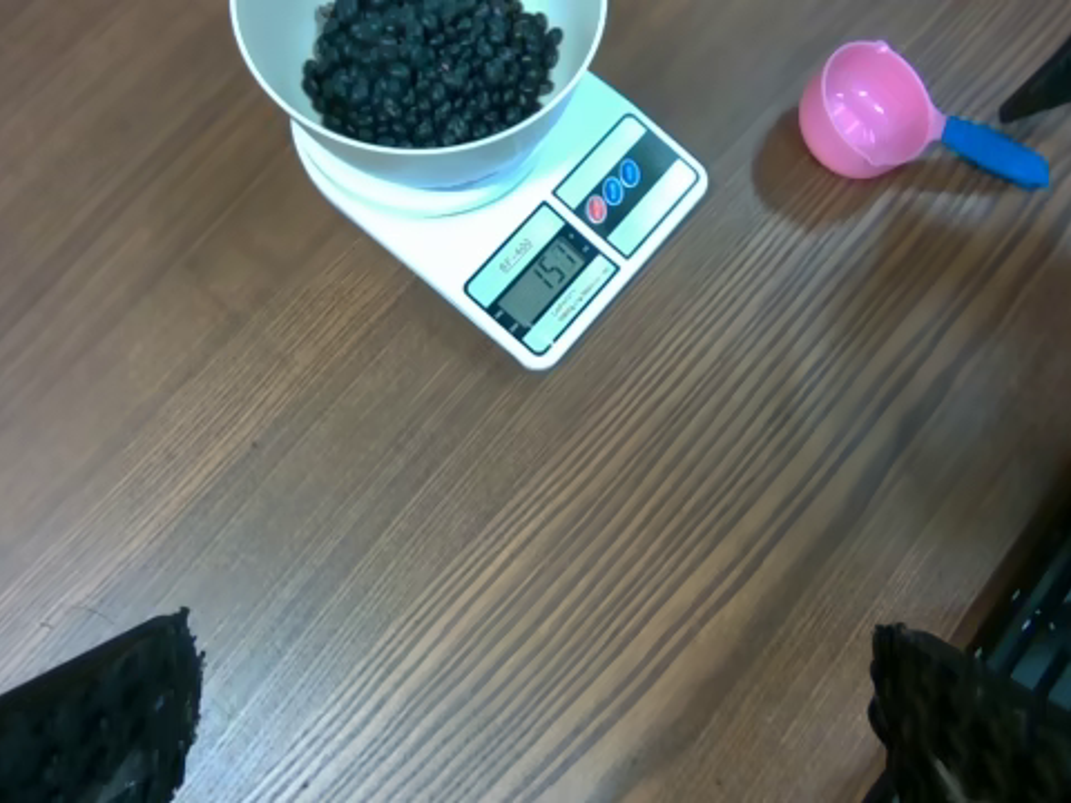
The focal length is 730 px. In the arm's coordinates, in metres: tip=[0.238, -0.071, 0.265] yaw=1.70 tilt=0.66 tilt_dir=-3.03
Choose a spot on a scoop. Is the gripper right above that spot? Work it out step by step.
Scoop: at (873, 121)
Spot straight below the gripper: (539, 579)
Gap right in the image ≈ 0.188 m
Gap up in the image ≈ 0.260 m
Image right, in the arm's axes = (cos(yaw), sin(yaw)) = (cos(1.70), sin(1.70)) = (-0.129, 0.992)
Image up, in the arm's axes = (-sin(yaw), cos(yaw)) = (-0.992, -0.129)
Move = gap right * image right + gap up * image up = 0.188 * (-0.129, 0.992) + 0.260 * (-0.992, -0.129) = (-0.282, 0.153) m
Target = tip + move = (0.238, -0.071) + (-0.282, 0.153) = (-0.044, 0.082) m
Distance to move = sqrt((-0.282)^2 + 0.153^2) = 0.321 m
Lined up (within 0.02 m)? 0.321 >= 0.02, so no
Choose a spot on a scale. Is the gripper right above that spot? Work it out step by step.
Scale: at (527, 244)
Spot straight below the gripper: (539, 579)
Gap right in the image ≈ -0.010 m
Gap up in the image ≈ 0.174 m
Image right, in the arm's axes = (cos(yaw), sin(yaw)) = (cos(1.70), sin(1.70)) = (-0.129, 0.992)
Image up, in the arm's axes = (-sin(yaw), cos(yaw)) = (-0.992, -0.129)
Move = gap right * image right + gap up * image up = -0.010 * (-0.129, 0.992) + 0.174 * (-0.992, -0.129) = (-0.171, -0.032) m
Target = tip + move = (0.238, -0.071) + (-0.171, -0.032) = (0.067, -0.103) m
Distance to move = sqrt((-0.171)^2 + (-0.032)^2) = 0.174 m
Lined up (within 0.02 m)? 0.174 >= 0.02, so no
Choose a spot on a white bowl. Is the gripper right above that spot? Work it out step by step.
White bowl: at (277, 52)
Spot straight below the gripper: (539, 579)
Gap right in the image ≈ -0.130 m
Gap up in the image ≈ 0.245 m
Image right, in the arm's axes = (cos(yaw), sin(yaw)) = (cos(1.70), sin(1.70)) = (-0.129, 0.992)
Image up, in the arm's axes = (-sin(yaw), cos(yaw)) = (-0.992, -0.129)
Move = gap right * image right + gap up * image up = -0.130 * (-0.129, 0.992) + 0.245 * (-0.992, -0.129) = (-0.226, -0.161) m
Target = tip + move = (0.238, -0.071) + (-0.226, -0.161) = (0.012, -0.232) m
Distance to move = sqrt((-0.226)^2 + (-0.161)^2) = 0.277 m
Lined up (within 0.02 m)? 0.277 >= 0.02, so no
